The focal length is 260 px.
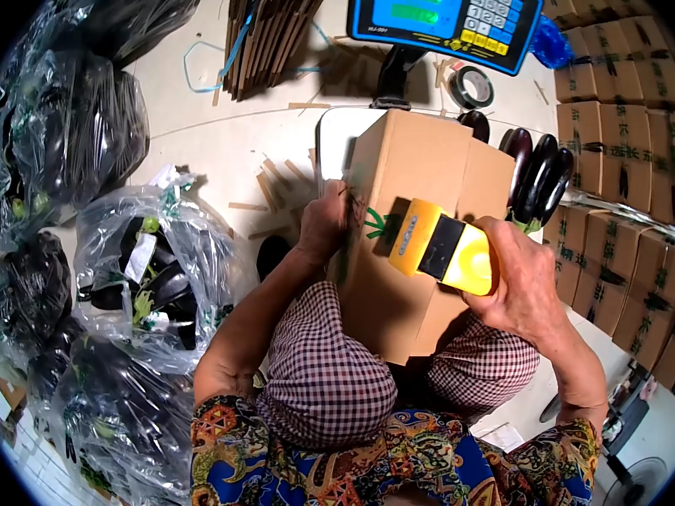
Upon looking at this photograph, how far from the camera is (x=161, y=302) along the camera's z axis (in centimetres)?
44.2

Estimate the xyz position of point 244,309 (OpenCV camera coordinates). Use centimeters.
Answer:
(-12.1, 7.2, 31.6)

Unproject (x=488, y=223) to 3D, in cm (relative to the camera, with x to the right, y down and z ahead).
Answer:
(13.1, -2.6, 19.7)

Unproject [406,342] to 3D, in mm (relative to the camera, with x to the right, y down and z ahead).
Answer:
(81, 105, 286)

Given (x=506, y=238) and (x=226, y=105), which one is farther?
(x=226, y=105)

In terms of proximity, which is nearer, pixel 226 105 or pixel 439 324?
pixel 439 324

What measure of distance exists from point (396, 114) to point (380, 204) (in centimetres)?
9.9

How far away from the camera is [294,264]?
35.0 cm

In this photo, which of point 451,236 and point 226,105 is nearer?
point 451,236

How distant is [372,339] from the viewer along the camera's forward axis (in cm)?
29.6

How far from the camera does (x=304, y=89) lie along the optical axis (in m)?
0.481

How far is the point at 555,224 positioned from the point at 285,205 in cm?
77.7

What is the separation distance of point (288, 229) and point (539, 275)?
1.610ft

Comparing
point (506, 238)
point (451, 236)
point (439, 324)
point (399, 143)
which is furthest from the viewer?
point (439, 324)

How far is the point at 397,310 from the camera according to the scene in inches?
11.10

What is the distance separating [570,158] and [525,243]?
608 millimetres

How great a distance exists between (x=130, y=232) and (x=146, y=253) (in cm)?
6.1

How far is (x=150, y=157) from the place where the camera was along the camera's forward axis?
473 millimetres

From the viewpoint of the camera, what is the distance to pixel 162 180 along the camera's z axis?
1.332 feet

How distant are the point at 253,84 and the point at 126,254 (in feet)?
1.578

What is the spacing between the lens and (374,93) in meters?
0.490

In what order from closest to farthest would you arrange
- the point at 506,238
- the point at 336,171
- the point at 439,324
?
the point at 506,238 < the point at 439,324 < the point at 336,171

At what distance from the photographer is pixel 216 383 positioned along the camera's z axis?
0.250m
